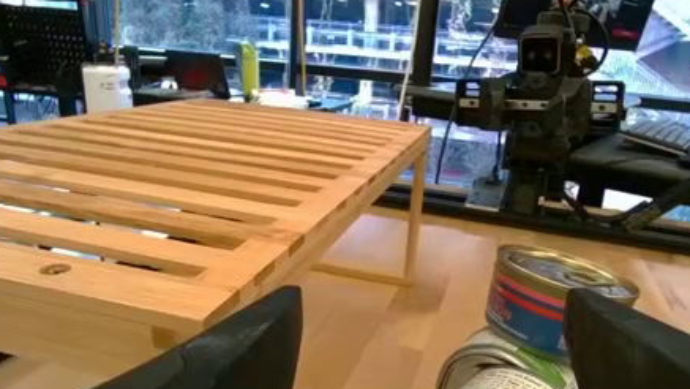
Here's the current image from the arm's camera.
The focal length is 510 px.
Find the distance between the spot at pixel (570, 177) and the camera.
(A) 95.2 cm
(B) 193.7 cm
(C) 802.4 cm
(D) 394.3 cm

(A)

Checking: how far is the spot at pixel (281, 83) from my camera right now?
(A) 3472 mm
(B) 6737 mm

(A)

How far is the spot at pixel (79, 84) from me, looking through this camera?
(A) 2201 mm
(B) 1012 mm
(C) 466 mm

(A)

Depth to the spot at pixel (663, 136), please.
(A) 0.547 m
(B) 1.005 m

(B)

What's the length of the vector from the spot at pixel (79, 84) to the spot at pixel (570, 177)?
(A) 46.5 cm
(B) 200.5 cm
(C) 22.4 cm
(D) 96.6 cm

(B)

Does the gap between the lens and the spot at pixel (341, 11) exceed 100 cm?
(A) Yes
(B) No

(A)

